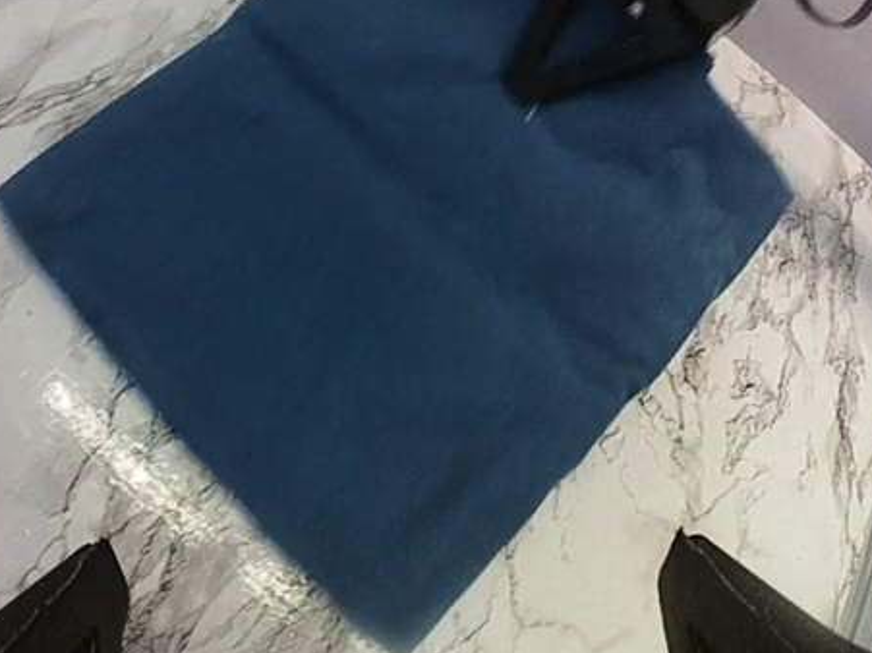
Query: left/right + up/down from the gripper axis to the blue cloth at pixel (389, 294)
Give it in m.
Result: Left 0.001 meters / down 0.040 meters.
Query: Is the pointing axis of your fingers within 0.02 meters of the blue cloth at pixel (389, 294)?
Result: No.
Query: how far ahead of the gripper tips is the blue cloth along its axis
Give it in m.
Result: 0.171 meters.
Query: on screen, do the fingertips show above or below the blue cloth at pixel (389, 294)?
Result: Below.
